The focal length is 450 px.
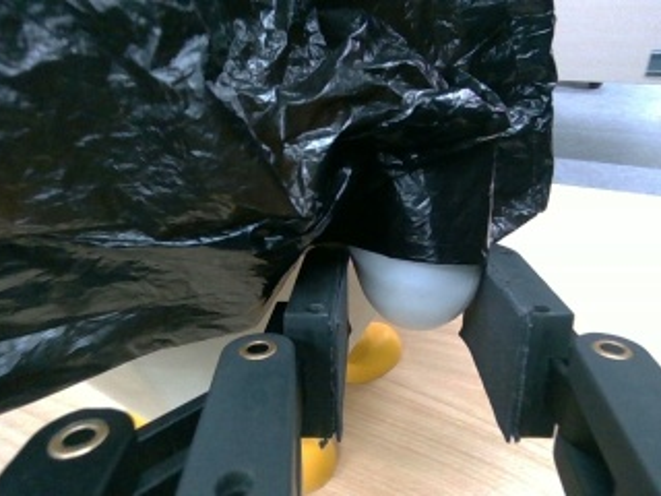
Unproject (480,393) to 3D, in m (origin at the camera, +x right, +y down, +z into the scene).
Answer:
(0.087, 0.084, 0.252)

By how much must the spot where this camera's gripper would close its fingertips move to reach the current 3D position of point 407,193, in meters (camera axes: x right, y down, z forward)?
(-0.005, -0.016, -0.032)

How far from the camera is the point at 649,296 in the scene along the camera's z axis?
0.925 ft

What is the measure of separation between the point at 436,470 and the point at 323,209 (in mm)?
196

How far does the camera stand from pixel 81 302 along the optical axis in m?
0.086

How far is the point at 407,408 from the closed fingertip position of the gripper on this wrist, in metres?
0.169

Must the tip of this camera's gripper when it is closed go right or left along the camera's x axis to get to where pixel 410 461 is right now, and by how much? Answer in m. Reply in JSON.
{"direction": "right", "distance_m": 0.023}

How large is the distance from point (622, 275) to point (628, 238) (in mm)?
44

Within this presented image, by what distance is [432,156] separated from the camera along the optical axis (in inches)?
3.05

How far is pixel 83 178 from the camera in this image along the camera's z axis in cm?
7.0

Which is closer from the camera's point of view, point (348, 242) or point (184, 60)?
point (184, 60)

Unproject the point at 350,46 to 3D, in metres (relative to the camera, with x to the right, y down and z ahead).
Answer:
(0.003, -0.033, 0.073)

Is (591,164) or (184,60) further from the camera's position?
(591,164)

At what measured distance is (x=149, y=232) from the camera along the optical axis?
3.02 inches

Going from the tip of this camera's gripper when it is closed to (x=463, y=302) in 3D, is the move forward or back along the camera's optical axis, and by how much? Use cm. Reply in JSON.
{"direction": "back", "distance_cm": 2.2}

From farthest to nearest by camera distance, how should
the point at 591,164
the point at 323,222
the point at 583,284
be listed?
1. the point at 591,164
2. the point at 583,284
3. the point at 323,222

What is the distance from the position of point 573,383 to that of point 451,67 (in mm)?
58

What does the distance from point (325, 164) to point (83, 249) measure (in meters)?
0.042

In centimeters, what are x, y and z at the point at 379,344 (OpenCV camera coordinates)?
(3.0, 5.9, 27.4)

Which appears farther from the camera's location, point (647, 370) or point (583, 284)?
point (583, 284)

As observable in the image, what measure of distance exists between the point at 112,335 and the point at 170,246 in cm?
2.6

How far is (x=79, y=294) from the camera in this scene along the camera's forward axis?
84 millimetres

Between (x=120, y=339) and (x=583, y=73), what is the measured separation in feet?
4.738

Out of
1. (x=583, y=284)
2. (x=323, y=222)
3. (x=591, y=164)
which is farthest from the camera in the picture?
(x=591, y=164)

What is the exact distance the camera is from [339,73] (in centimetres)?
7.3

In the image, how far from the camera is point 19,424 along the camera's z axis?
295 mm

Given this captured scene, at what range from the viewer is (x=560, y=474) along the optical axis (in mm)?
66
